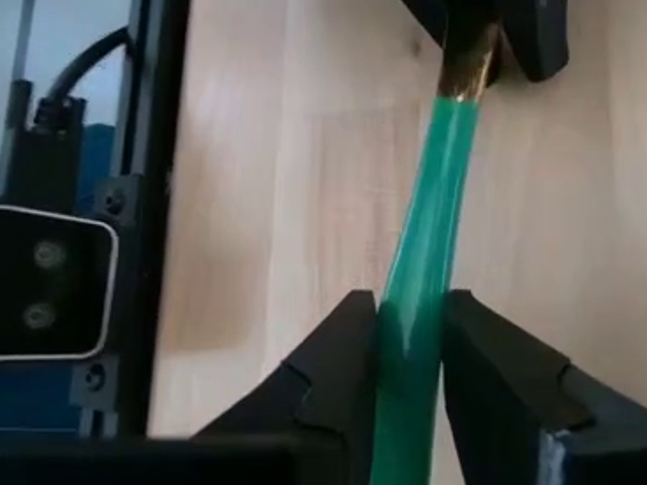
Query: What's the depth of the green handle in this frame? (Unit: cm) Round it. Return JSON.
Result: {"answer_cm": 10}
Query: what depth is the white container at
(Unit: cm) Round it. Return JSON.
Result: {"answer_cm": null}
Query: For this image, determine the depth of the point at (575, 316). (Unit: cm) Round it. Return JSON.
Result: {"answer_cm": 12}
